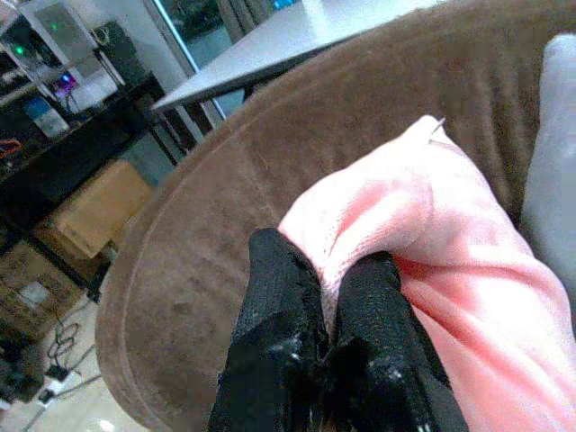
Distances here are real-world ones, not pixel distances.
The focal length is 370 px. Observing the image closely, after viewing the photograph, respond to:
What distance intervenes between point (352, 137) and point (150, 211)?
0.953 ft

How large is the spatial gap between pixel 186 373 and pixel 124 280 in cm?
14.6

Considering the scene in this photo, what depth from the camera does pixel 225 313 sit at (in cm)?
49.9

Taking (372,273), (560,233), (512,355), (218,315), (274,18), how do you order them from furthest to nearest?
(274,18) > (218,315) > (560,233) > (512,355) > (372,273)

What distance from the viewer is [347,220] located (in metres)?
0.08

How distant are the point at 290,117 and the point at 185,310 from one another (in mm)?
287

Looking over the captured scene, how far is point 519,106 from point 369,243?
0.37m

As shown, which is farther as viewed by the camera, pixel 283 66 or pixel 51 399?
pixel 51 399

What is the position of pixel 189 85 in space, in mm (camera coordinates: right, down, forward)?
(-234, -301, 851)

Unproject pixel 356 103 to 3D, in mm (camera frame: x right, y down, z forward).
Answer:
(82, -134, 440)

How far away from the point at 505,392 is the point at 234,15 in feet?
5.68

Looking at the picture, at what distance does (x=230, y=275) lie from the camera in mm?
499

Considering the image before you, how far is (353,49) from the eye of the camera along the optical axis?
46.2 cm

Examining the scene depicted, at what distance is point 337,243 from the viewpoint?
0.07 metres

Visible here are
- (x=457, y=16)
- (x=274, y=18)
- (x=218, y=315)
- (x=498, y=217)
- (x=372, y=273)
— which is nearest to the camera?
(x=372, y=273)

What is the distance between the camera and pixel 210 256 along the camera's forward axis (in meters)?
0.49

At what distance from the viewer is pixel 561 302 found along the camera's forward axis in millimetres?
119

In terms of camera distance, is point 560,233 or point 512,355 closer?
point 512,355

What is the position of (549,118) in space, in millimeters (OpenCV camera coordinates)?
(193, -71, 269)

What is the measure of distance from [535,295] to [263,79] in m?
0.61

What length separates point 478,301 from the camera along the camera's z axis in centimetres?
10.5

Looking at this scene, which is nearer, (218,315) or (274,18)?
(218,315)

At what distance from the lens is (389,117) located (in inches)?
16.64
